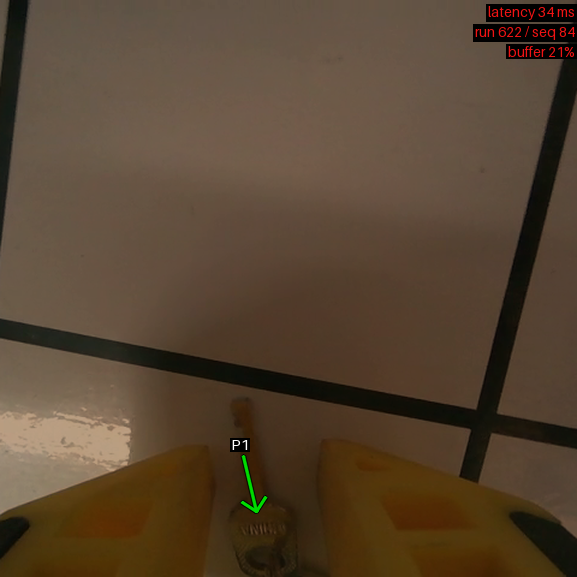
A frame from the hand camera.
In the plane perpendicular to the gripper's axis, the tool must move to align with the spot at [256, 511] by 0.1 cm left and 0.7 cm down.
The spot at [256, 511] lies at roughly 9.3 cm from the camera.
